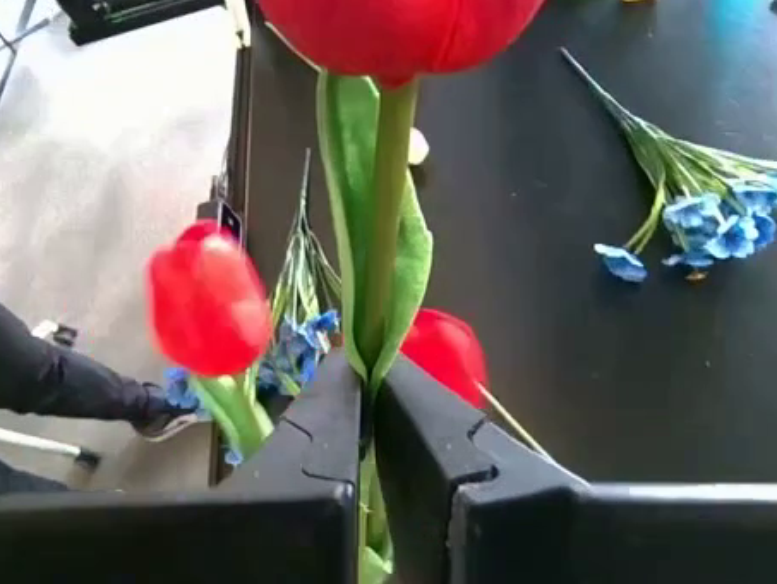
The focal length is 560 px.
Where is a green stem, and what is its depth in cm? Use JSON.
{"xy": [400, 98], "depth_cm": 8.0}
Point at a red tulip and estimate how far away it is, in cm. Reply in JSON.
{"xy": [208, 303], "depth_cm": 16.3}
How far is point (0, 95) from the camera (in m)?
2.453
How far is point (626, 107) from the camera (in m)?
0.520
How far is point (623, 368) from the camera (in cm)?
41.1
